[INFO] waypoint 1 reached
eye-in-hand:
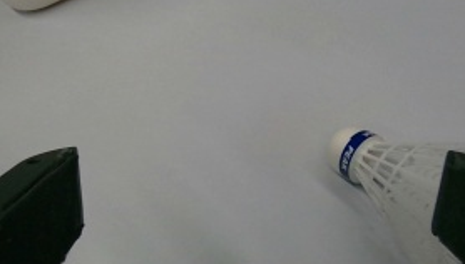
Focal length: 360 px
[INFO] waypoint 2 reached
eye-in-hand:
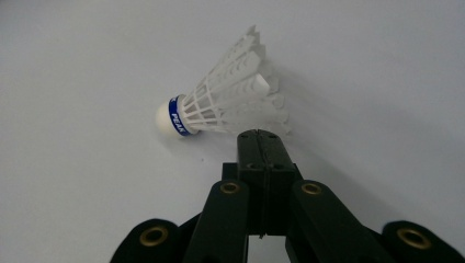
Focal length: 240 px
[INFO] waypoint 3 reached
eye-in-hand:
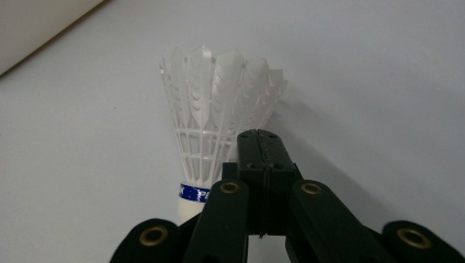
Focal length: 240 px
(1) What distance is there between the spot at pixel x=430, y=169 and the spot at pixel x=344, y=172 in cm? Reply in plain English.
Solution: Roughly 3.7 cm in a straight line.
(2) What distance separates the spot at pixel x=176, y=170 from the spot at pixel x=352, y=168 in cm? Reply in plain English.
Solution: ~9.5 cm
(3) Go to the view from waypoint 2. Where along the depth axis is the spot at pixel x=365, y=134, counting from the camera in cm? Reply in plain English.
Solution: Close to 13.5 cm.
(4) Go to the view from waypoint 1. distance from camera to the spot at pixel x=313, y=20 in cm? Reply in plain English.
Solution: 28.0 cm, roughly.
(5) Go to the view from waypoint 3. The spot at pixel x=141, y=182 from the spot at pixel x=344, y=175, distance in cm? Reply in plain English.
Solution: Roughly 11.2 cm.
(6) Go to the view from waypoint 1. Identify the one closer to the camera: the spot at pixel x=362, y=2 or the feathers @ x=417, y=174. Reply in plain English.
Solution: I'd say the feathers @ x=417, y=174.
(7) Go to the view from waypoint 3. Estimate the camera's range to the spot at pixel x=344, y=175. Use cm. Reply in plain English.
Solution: I'd estimate 11.6 cm.
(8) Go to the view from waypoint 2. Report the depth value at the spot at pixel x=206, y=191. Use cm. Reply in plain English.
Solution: 13.8 cm or so.
